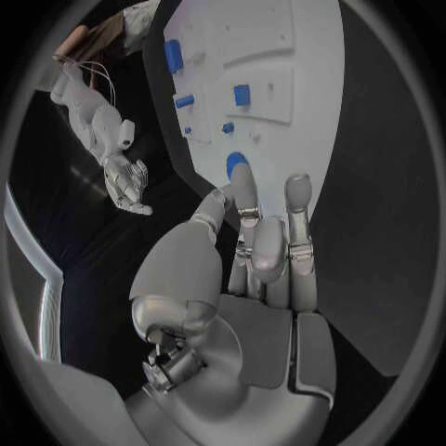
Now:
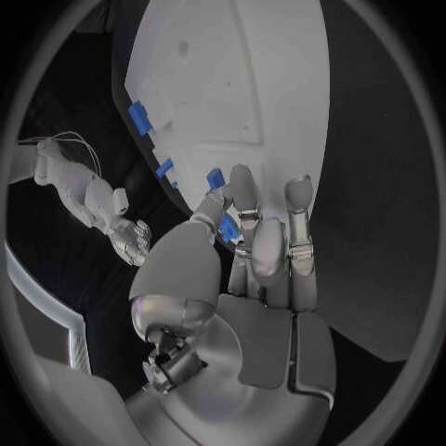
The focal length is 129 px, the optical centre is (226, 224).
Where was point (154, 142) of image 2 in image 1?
[177, 88]
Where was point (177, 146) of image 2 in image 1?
[204, 80]
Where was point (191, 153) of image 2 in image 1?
[218, 84]
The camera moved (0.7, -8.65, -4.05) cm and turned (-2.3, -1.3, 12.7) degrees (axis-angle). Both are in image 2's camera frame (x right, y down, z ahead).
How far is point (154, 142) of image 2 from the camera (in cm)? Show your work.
Same point in image 1: (177, 88)
Lens distortion: too large to triangulate
Estimated depth ≈ 26.0 cm
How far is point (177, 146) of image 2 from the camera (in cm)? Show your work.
Same point in image 1: (204, 80)
Lens distortion: too large to triangulate
Estimated depth ≈ 20.3 cm
